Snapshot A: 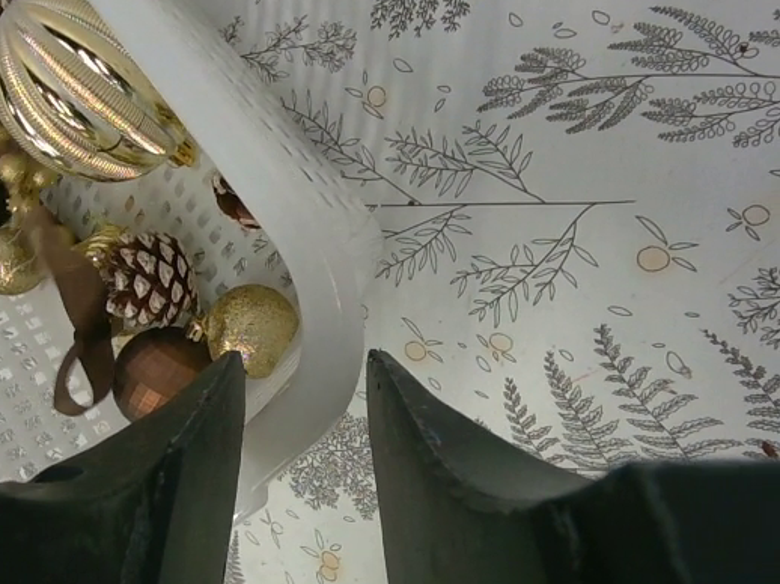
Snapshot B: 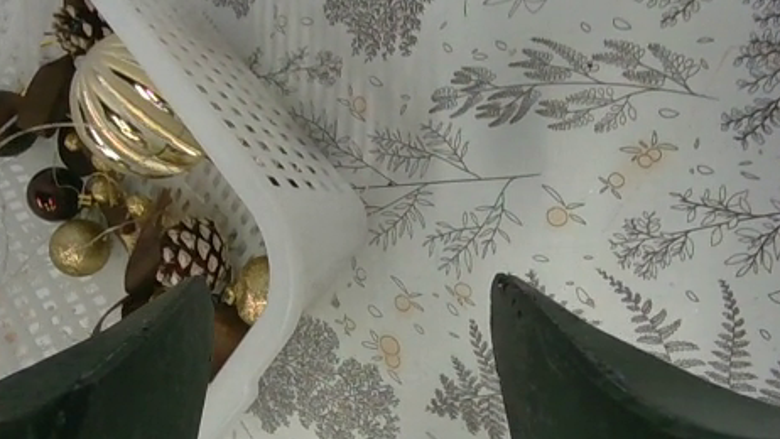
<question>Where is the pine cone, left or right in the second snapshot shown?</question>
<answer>left</answer>
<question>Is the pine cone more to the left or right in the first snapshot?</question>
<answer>left</answer>
